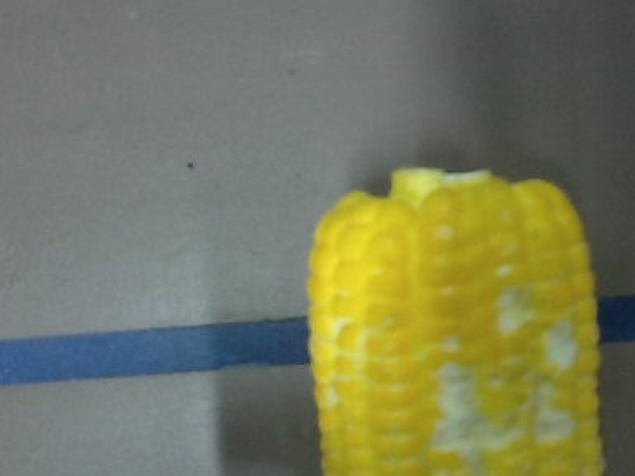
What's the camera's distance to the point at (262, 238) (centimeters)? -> 16.8 centimeters
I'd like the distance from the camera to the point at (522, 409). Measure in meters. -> 0.113 meters
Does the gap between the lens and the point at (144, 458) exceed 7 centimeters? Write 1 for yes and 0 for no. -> 1
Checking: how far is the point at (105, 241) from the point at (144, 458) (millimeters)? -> 49 millimeters
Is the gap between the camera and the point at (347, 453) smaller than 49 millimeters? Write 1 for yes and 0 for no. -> 0
